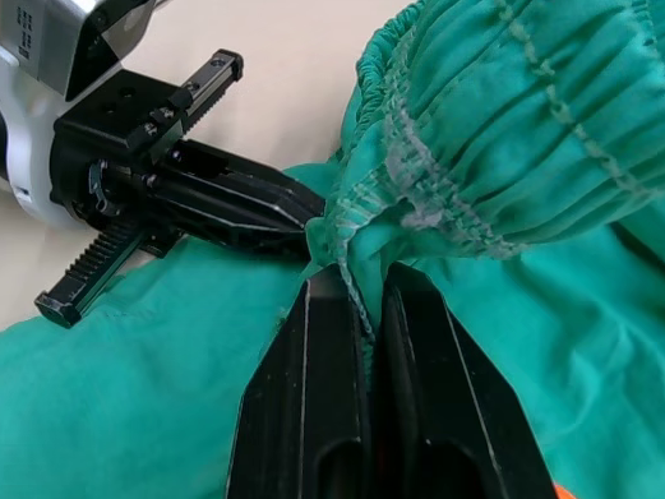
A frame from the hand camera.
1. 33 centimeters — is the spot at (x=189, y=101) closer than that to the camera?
Yep.
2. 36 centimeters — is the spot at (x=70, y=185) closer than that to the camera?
Yep.
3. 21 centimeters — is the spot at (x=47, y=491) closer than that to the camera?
Yep.
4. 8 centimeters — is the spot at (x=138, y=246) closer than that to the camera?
Nope.
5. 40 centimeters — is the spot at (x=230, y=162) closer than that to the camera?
Yep.
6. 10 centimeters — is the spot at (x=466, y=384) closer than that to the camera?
Yep.
